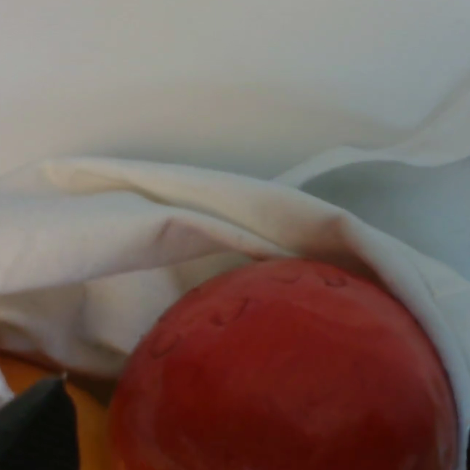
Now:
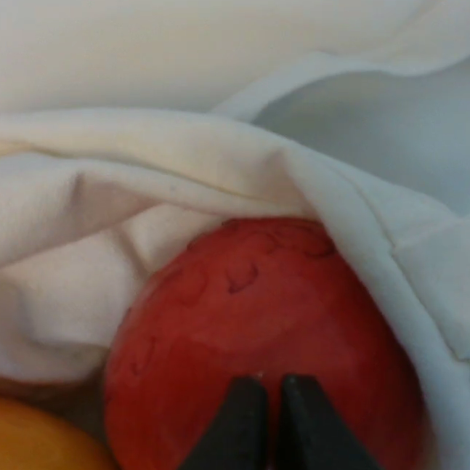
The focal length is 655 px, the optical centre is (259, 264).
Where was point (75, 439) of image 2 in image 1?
[81, 394]
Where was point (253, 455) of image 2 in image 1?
on the gripper
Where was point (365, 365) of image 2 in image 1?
moved
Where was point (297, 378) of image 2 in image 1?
on the gripper
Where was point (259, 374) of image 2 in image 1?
moved
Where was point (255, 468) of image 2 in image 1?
on the gripper
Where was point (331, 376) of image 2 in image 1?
moved
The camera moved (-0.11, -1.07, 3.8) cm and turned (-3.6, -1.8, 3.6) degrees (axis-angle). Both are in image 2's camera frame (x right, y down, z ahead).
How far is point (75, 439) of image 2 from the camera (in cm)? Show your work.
Match in image 1: (81, 394)
Lens distortion: small
With the camera's turn undone = (81, 394) rotated by (3.6, 1.8, -3.6) degrees = (112, 361)
Shift in y = 361 - 439 = -78 px
Pixels from centre = 361 - 264 = 97 px
Depth = (focal length * move down - pixels from centre * move ahead) / shift = (655 * (-1.07) - 97 * 3.8) / (-78) = (-700.85 - 368.6) / (-78) = -1069.45 / (-78) = 13.7 cm
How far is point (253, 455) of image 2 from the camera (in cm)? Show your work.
Match in image 1: it moves with the camera, so can't triangulate
Depth ≈ 8.8 cm
